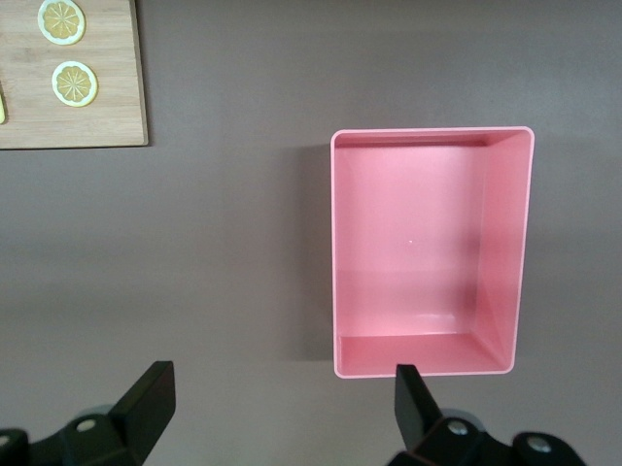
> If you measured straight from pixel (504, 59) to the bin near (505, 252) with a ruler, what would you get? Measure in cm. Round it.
That's roughly 27 centimeters.
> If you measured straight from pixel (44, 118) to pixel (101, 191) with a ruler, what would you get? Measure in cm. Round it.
That's roughly 12 centimeters.
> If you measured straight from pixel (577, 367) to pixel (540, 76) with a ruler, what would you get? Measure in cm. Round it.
That's roughly 47 centimeters.
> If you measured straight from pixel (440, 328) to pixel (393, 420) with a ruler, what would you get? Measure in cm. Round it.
That's roughly 18 centimeters.
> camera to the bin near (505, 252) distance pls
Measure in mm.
506 millimeters, roughly.
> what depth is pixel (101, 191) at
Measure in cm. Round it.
It's roughly 55 centimeters from the lens.
